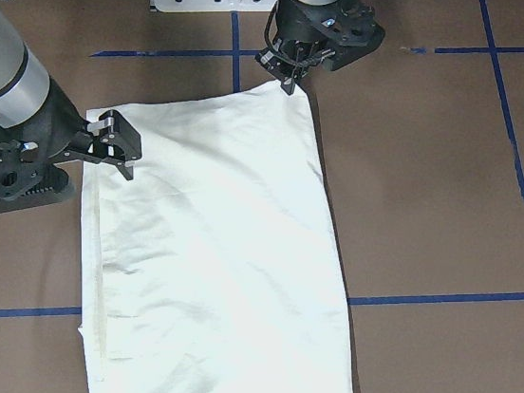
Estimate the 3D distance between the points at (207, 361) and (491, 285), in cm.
37.9
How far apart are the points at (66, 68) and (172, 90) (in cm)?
16.0
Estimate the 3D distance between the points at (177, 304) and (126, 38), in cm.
43.8
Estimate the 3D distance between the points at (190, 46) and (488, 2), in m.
0.49
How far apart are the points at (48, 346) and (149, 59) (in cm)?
44.4
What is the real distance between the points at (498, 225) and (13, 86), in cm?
64.0
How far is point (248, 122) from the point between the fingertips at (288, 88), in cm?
7.6
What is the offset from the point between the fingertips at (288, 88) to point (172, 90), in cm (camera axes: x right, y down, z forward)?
-17.1, -0.5, 3.8
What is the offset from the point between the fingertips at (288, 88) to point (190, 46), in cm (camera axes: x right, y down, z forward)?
-14.9, -8.0, 7.3
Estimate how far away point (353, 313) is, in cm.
83.1
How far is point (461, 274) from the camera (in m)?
0.86
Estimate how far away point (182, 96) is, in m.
0.96
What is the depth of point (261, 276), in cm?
83.7
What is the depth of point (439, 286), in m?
0.85
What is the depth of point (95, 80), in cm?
96.5
